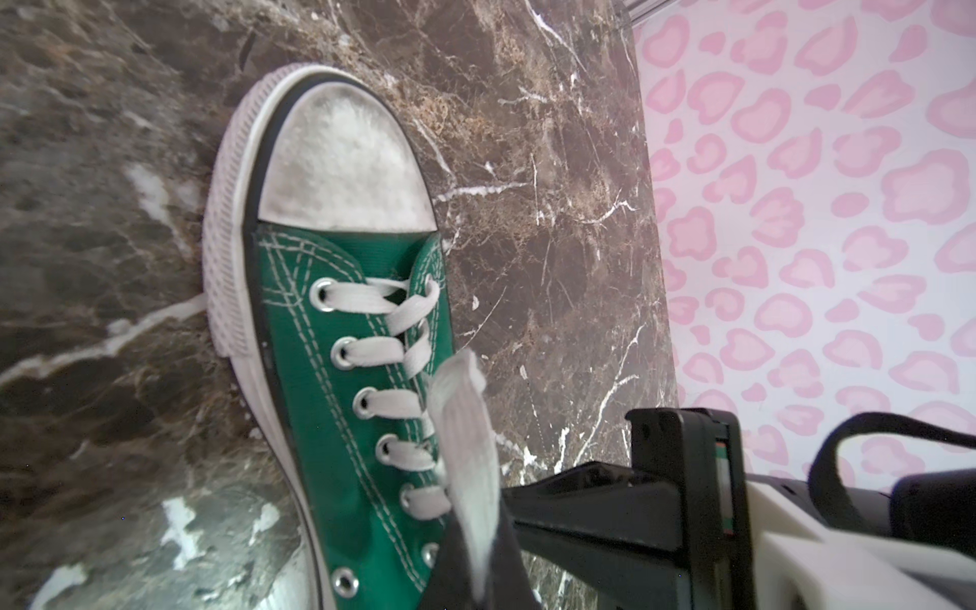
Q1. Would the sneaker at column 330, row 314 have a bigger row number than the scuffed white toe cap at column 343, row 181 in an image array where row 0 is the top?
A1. Yes.

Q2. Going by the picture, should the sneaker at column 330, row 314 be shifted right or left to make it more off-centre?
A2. Left.

